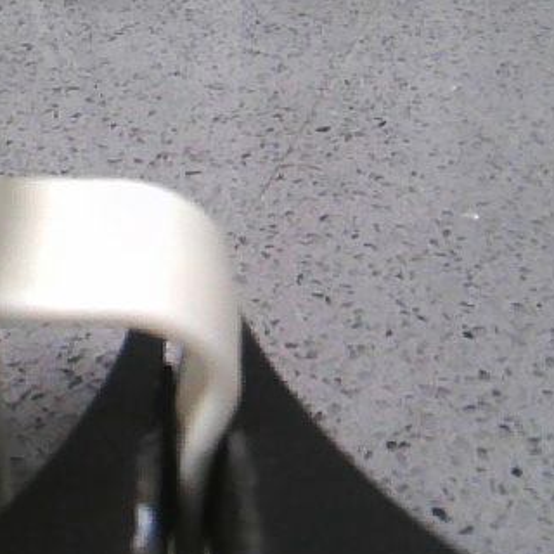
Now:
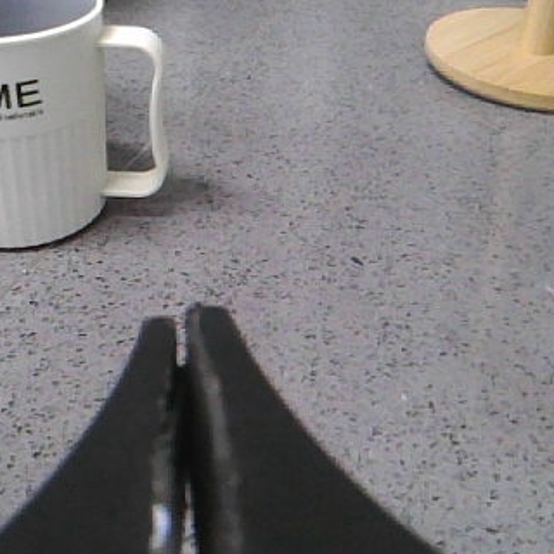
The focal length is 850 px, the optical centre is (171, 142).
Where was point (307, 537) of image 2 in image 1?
on the gripper
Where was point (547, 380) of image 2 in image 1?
out of view
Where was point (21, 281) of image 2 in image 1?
out of view
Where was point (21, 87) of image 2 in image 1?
out of view
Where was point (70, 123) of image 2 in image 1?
out of view
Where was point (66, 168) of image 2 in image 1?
out of view
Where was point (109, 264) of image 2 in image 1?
out of view
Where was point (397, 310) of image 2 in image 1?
out of view
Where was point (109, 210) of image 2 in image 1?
out of view
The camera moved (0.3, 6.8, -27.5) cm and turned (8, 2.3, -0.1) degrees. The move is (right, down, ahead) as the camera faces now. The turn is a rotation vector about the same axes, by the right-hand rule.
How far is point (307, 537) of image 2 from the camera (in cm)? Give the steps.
In image 1: it moves with the camera, so can't triangulate
Depth ≈ 6.5 cm
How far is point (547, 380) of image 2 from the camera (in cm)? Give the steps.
In image 1: out of view, so can't triangulate
Depth ≈ 29.6 cm
